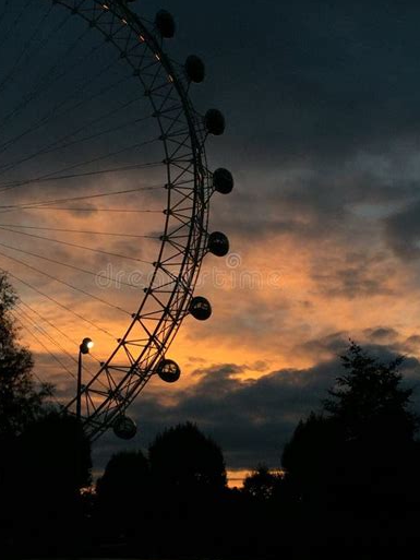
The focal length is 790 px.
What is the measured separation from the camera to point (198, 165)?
110 feet

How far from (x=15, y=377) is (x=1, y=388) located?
1.04m

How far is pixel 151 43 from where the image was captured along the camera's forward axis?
32.7 m

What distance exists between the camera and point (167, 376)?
31722 mm

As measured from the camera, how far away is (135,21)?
32.3 metres

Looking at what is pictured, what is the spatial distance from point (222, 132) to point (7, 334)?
13.2 metres

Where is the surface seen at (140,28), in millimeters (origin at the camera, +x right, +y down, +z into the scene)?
(-2896, -10410, 32418)

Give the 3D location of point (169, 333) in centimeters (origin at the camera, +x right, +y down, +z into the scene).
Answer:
(-163, 216, 3173)

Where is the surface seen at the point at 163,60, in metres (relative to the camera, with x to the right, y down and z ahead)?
(-1.97, -9.22, 32.89)

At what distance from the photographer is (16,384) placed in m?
27.1

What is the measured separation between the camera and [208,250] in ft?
109

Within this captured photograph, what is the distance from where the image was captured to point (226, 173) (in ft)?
111

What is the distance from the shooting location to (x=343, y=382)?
39.0m

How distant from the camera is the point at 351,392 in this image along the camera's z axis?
38318 mm
